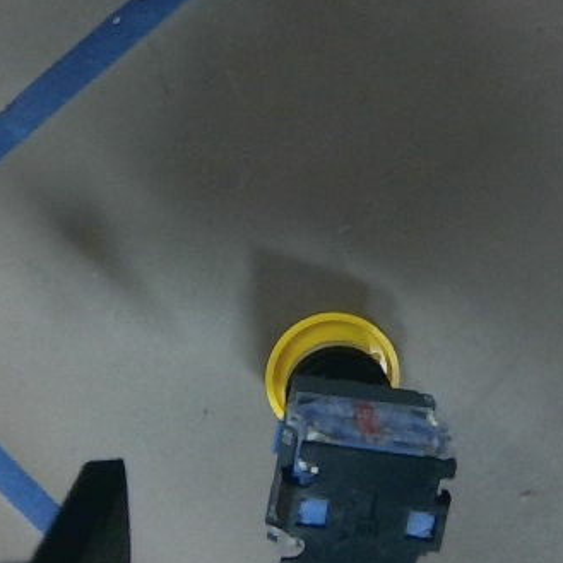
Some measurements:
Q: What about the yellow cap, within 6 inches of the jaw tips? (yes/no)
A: Yes
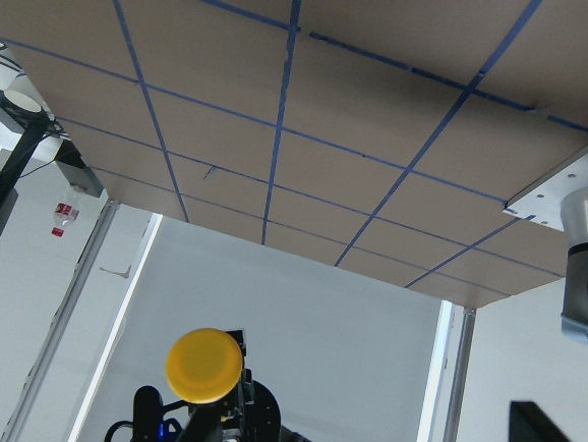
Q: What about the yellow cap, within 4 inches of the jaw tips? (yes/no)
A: No
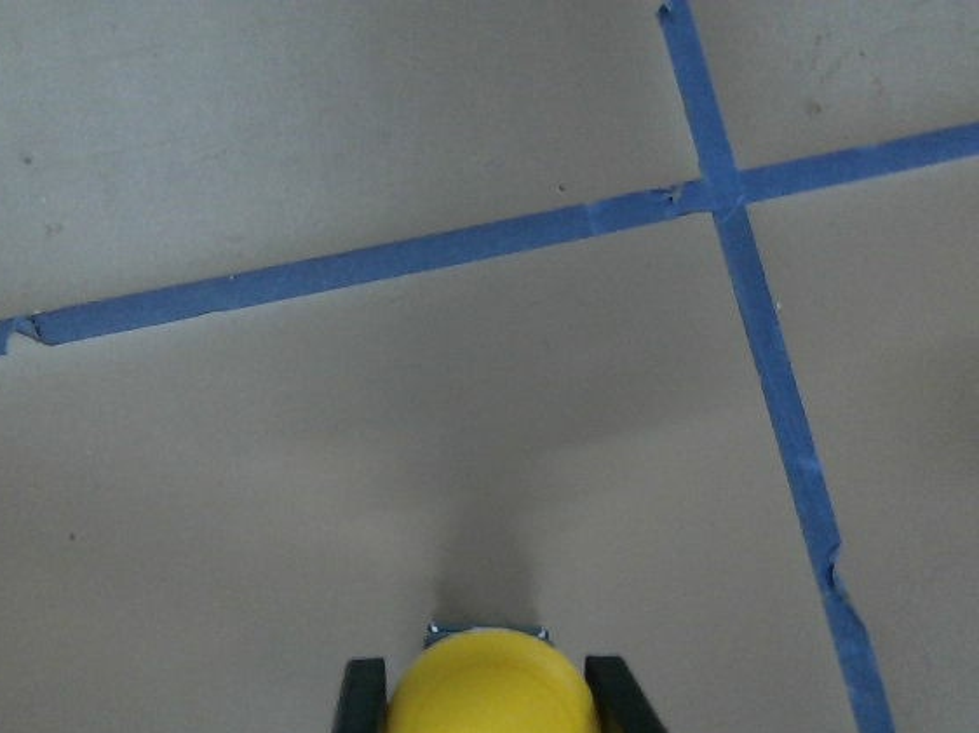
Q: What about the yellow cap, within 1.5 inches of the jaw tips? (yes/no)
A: Yes
